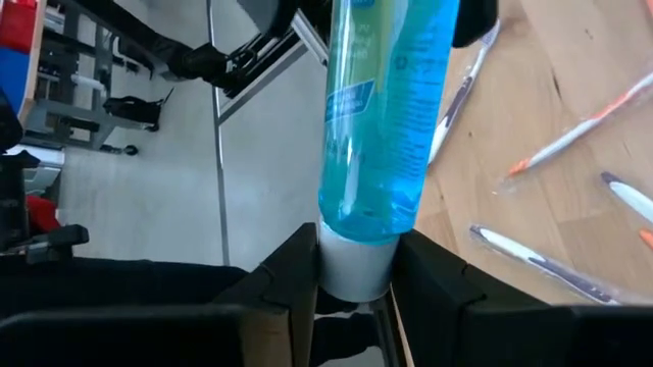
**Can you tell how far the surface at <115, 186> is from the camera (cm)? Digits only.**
388.2

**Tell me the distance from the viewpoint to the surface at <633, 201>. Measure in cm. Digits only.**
26.2

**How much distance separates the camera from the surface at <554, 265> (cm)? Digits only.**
29.1

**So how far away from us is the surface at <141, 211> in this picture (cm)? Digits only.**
327.1

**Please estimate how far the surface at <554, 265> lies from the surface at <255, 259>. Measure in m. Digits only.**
1.785

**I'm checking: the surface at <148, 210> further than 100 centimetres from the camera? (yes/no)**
Yes

